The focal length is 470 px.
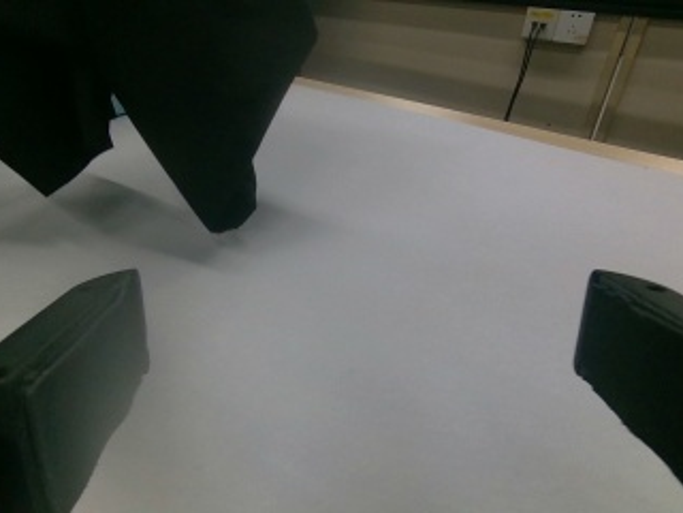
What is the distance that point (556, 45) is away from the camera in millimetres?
1326

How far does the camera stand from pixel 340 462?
6.41 inches

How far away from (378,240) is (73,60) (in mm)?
186

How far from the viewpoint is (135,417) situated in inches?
6.79

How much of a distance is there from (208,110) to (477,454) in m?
0.182

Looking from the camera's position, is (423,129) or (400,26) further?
(400,26)

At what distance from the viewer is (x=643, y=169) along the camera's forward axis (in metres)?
0.379

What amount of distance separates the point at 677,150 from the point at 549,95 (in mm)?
369

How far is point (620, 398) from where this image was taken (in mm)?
85

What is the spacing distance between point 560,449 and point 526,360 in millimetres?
43

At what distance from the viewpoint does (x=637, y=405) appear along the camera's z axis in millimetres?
81

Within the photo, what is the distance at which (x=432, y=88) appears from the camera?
5.095 ft

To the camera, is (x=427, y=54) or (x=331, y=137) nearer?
(x=331, y=137)

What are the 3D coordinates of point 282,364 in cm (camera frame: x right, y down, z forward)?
(-2.5, 4.6, 19.8)

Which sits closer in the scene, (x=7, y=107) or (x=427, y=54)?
(x=7, y=107)

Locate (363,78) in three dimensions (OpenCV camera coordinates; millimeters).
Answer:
(78, -634, 1653)

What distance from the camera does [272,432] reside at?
0.560 feet

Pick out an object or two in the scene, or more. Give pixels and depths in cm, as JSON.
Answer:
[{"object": "white wall socket", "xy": [549, 24], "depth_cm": 129.6}]
